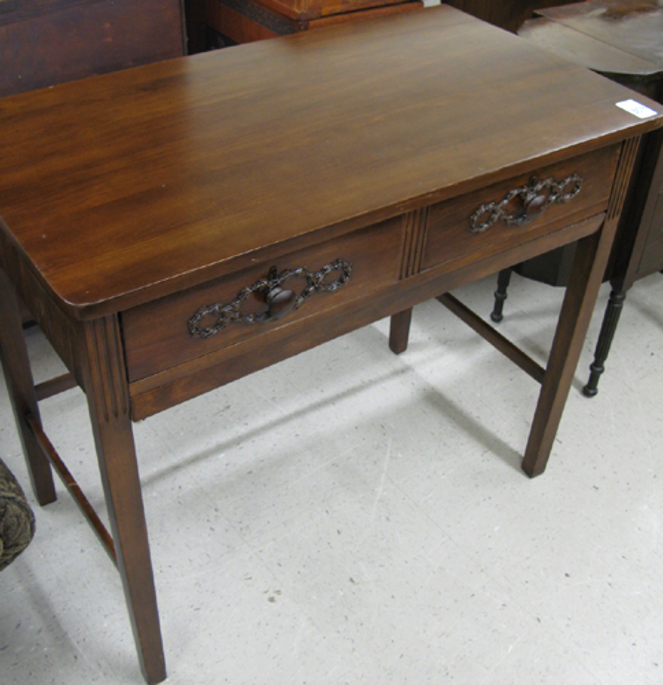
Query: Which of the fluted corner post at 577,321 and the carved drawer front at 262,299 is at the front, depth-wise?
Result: The carved drawer front is nearer the lens.
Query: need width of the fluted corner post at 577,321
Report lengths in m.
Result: About 0.05 metres across.
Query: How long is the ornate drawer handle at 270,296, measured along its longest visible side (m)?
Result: About 0.22 metres.
